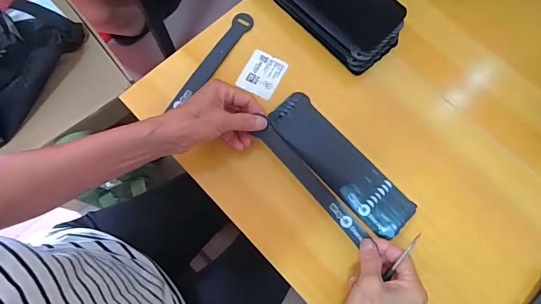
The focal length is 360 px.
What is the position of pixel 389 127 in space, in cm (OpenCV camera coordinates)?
(15.1, -3.2, 46.1)

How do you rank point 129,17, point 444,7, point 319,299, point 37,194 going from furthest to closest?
1. point 129,17
2. point 444,7
3. point 319,299
4. point 37,194

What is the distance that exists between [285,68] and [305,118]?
0.246ft

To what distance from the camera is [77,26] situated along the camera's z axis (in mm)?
641

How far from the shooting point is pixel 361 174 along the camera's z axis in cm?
42.6

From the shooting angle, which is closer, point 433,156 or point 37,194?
point 37,194

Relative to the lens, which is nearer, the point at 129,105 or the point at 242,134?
the point at 242,134

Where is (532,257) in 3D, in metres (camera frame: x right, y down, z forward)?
(0.287, 0.116, 0.397)

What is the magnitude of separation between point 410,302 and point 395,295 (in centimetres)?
1.4

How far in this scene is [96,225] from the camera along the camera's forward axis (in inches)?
19.80

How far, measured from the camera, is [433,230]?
0.41 m

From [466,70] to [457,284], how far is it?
0.26 m

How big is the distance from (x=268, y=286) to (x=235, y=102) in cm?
26.7

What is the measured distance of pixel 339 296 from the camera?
394mm

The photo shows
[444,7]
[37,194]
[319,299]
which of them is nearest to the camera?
[37,194]

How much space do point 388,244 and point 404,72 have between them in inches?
9.04

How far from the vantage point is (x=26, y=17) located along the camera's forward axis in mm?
649

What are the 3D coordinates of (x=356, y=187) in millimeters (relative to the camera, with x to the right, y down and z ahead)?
(100, 41, 421)

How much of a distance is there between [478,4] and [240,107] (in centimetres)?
36.6

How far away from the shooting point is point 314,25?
45.7cm

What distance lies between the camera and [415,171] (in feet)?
1.43

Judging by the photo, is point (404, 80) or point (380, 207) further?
point (404, 80)

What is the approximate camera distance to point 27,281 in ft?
0.81
